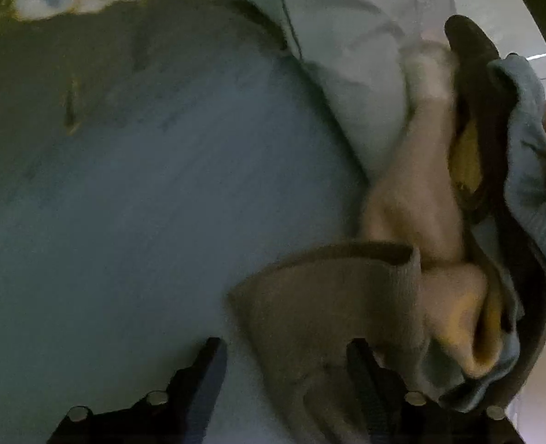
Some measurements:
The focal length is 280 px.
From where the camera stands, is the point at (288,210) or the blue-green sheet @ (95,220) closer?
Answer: The nearer one is the blue-green sheet @ (95,220).
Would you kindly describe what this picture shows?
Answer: A dark gripper reaches in from the bottom edge over a blue-green cloth surface, with a pile of crumpled brown, tan and grey fabric items along the right side.
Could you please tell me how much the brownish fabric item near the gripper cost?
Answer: The photo can't show its price.
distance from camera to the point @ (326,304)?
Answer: I'd say 5.2 in.
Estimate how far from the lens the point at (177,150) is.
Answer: 4.9 in, roughly.
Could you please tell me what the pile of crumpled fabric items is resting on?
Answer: A blue-green cloth surface
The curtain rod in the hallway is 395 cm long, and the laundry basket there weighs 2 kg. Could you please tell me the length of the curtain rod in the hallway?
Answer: 395 cm
